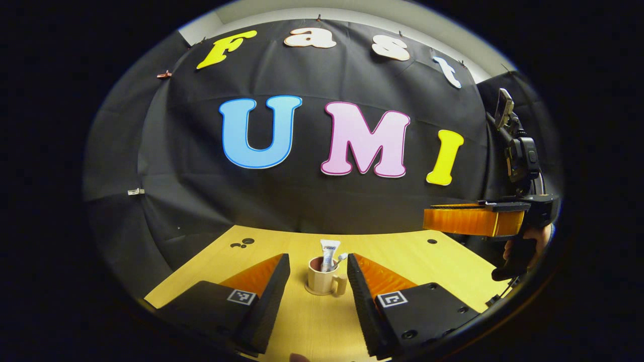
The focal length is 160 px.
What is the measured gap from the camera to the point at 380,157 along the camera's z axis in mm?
598

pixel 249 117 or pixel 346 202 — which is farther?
pixel 346 202

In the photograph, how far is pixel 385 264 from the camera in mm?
491

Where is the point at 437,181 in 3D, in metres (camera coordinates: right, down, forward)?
(0.565, -0.021, 0.639)

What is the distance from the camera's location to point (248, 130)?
52.0 cm

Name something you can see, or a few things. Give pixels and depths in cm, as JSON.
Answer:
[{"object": "wooden table", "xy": [427, 266], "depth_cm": 43.2}, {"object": "round pale coaster", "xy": [313, 292], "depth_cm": 35.4}, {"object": "white toothpaste tube", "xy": [329, 251], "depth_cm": 36.4}]

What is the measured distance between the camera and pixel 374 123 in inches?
21.85

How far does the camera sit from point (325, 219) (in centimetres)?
69.3

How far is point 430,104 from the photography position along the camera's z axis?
52.2 cm

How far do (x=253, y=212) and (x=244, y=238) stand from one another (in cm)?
14.3

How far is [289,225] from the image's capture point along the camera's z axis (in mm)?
711

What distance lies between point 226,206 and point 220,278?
397 millimetres

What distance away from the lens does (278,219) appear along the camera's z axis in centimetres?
70.0

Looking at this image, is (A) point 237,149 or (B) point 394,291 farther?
(A) point 237,149

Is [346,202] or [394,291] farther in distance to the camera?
[346,202]

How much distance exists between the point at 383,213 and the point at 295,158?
1.522 ft

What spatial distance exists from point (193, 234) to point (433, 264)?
1106 mm

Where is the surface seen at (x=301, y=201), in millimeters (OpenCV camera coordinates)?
(-84, 76, 653)
